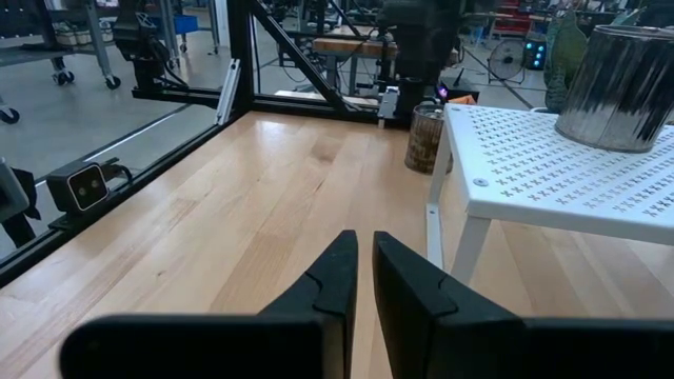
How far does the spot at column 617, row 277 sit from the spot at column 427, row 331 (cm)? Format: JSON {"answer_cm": 39.9}
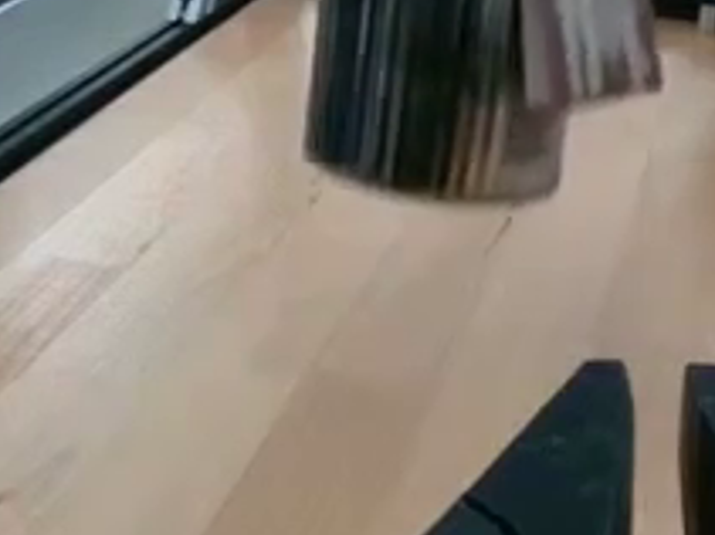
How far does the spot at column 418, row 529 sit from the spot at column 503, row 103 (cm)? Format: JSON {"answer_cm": 12.7}
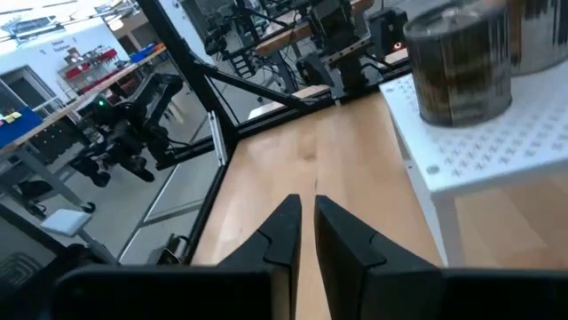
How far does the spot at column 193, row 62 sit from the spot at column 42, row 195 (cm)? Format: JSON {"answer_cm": 343.0}
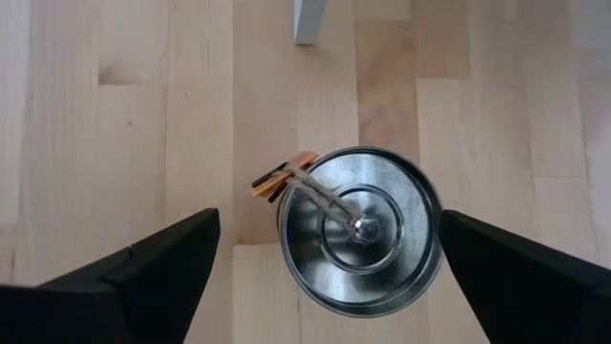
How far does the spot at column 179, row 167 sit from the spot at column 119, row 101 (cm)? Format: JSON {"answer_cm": 6.3}
